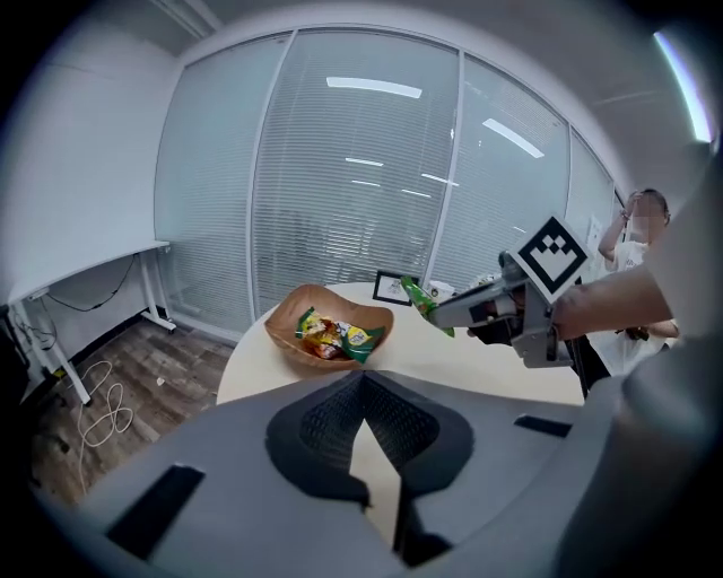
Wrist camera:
What's the distance from my viewpoint to the bowl near x=282, y=327?
(a) 32.1 centimetres (b) 63.6 centimetres (c) 249.1 centimetres (d) 125.9 centimetres

a

If I'm looking through this camera, how far away is pixel x=369, y=326?
(a) 17.7 centimetres (b) 37.0 centimetres (c) 77.2 centimetres (d) 8.5 centimetres

b

does pixel x=272, y=169 sit closer to the lens than the packet near x=420, y=299 does
(a) Yes (b) No

b

